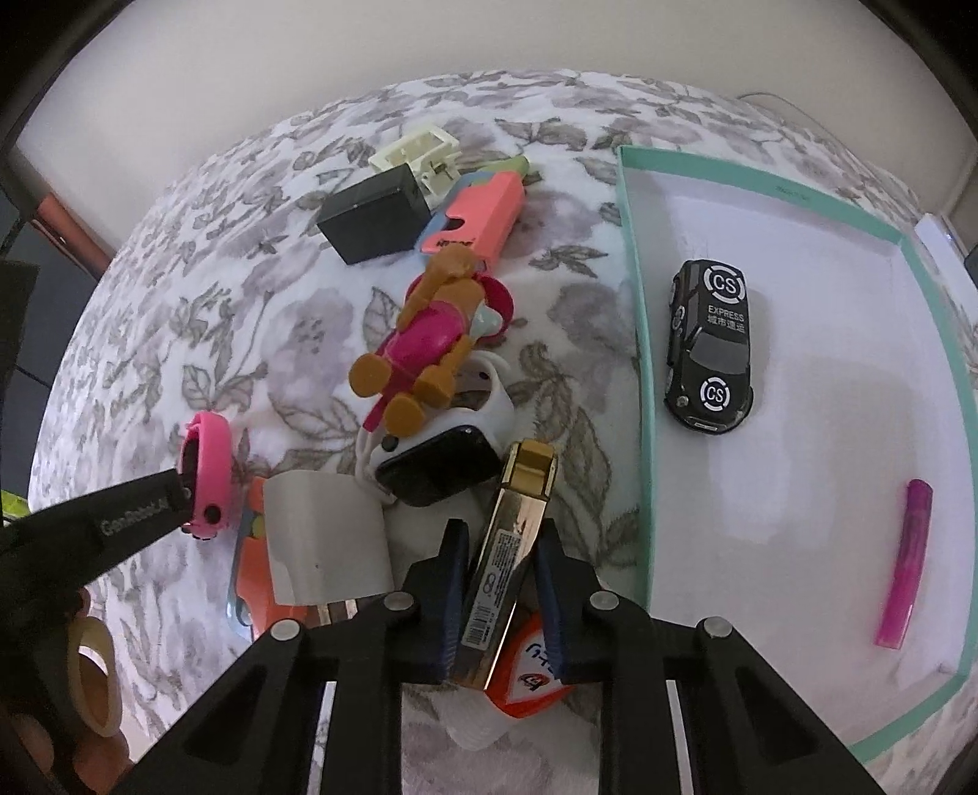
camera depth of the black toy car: 0.115 m
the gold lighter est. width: 0.014 m
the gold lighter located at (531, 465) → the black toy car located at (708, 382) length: 0.068 m
